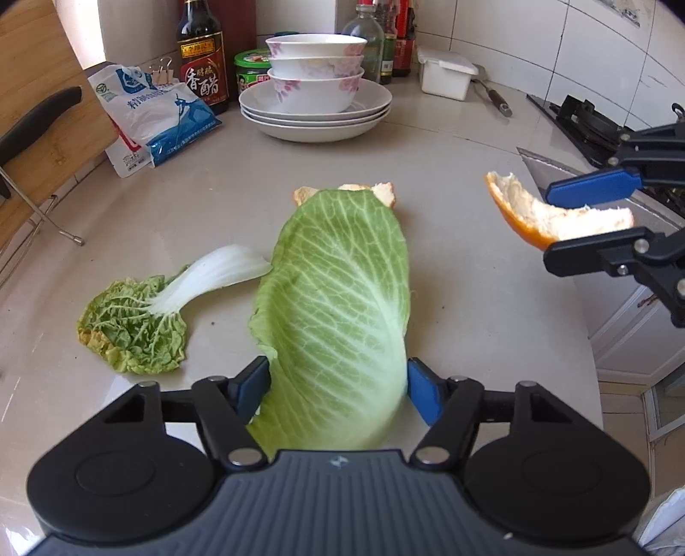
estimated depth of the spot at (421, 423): 0.149 metres.
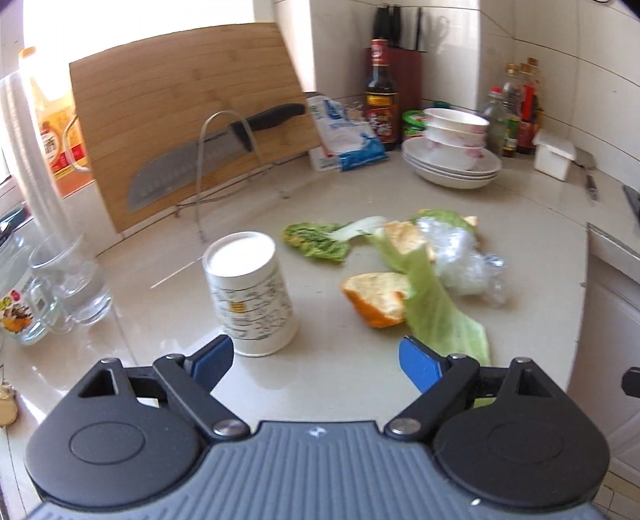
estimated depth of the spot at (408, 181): 0.483 metres.
